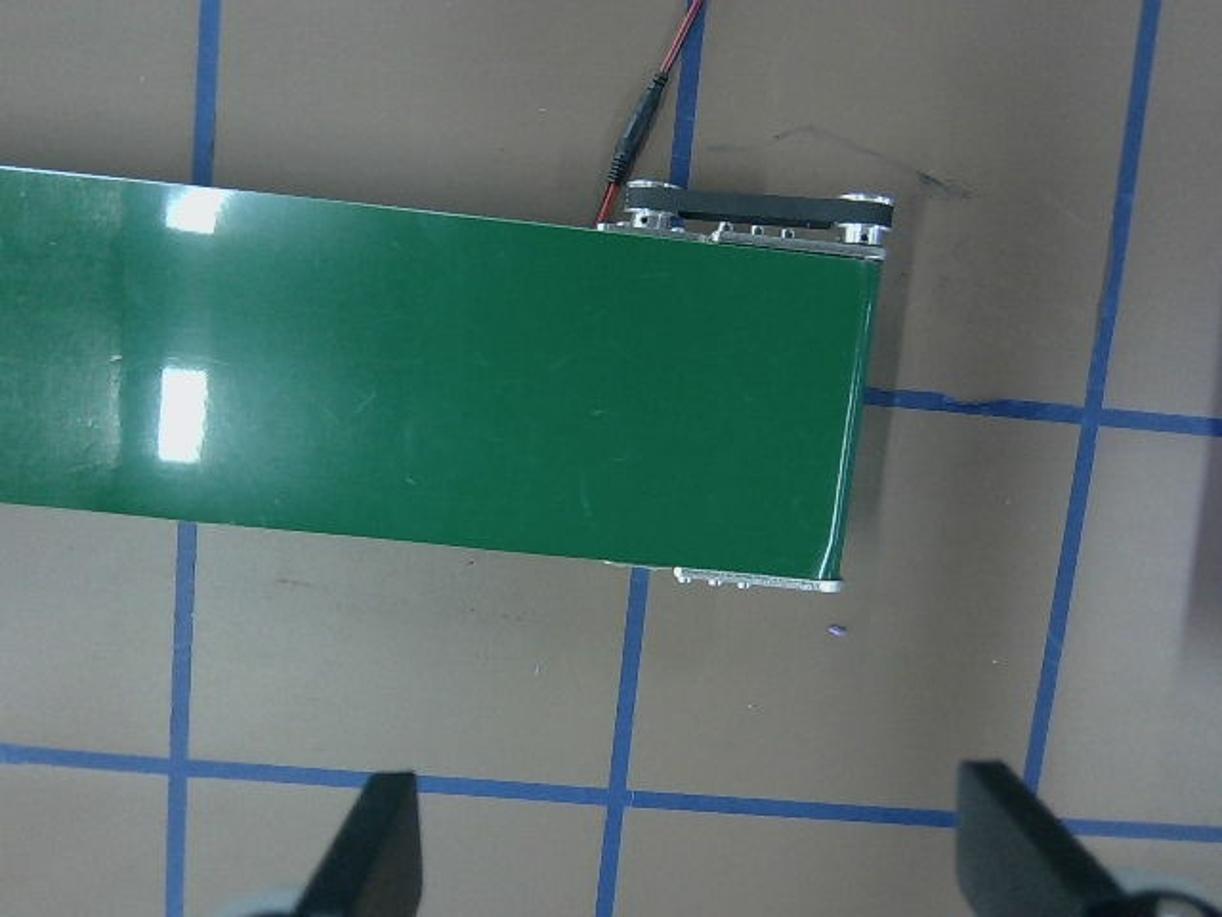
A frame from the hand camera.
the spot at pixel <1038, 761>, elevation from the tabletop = 0 mm
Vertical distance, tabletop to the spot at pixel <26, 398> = 69 mm
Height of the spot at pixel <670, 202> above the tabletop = 47 mm
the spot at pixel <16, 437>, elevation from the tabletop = 69 mm
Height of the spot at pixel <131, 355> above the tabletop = 68 mm
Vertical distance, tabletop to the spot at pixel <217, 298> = 67 mm
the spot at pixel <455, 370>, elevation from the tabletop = 68 mm
